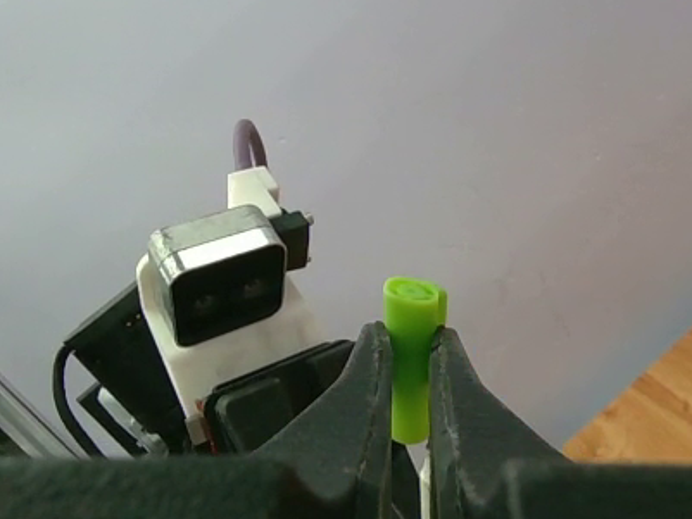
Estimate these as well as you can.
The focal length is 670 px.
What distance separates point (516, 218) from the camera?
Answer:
Roughly 78.4 cm
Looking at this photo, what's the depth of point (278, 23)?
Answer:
Roughly 76.4 cm
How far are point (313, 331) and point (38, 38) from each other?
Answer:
Roughly 65.4 cm
